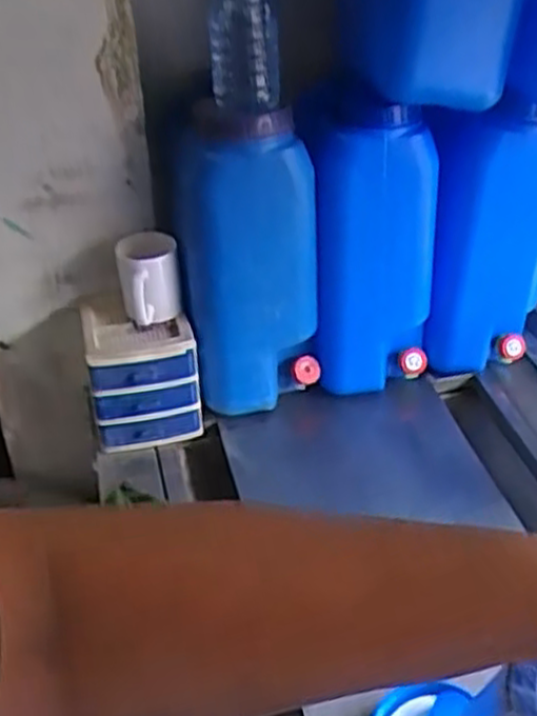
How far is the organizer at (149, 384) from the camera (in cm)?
109.3
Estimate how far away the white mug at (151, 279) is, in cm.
105.2
